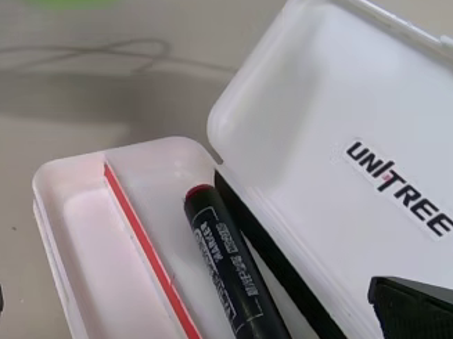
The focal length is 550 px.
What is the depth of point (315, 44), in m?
0.229
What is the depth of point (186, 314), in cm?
20.0
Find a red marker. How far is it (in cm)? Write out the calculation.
Location: (254, 317)
Opposite edges: (232, 332), (278, 312)
Size in pixels = sqrt((278 - 232)^2 + (332 - 312)^2) = 50 px
Actual size ≈ 1.7 cm
Distance from the camera = focal length * actual size / size in pixels = 550 * 1.7 / 50 = 18.7 cm
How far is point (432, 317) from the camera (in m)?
0.082
